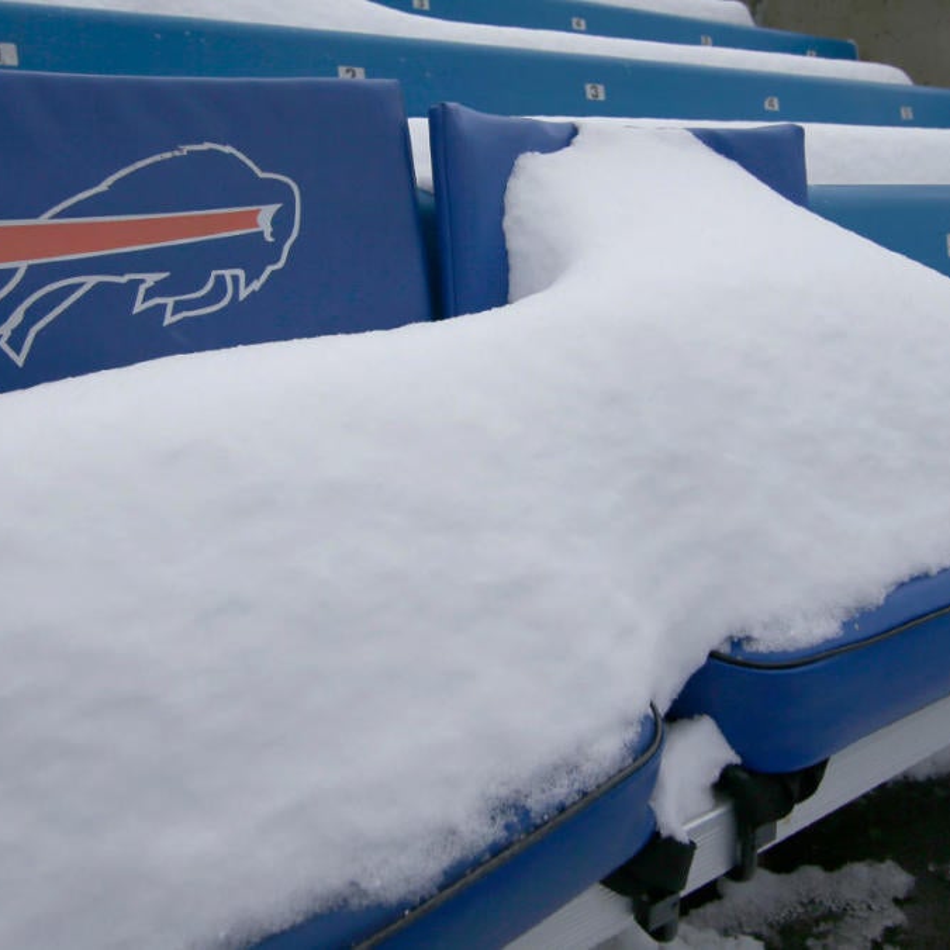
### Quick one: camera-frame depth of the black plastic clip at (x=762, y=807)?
From the look of it, the black plastic clip at (x=762, y=807) is 522 mm from the camera.

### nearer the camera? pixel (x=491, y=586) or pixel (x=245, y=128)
Between pixel (x=245, y=128) and pixel (x=491, y=586), the nearer to the camera turns out to be pixel (x=491, y=586).

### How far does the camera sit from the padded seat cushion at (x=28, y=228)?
The estimated depth of the padded seat cushion at (x=28, y=228) from the camera is 617 mm.

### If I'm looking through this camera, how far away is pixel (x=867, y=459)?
The estimated depth of pixel (x=867, y=459) from the camera is 590 mm.

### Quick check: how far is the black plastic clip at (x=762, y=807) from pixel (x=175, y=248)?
The distance from the black plastic clip at (x=762, y=807) to pixel (x=175, y=248) is 463 mm.

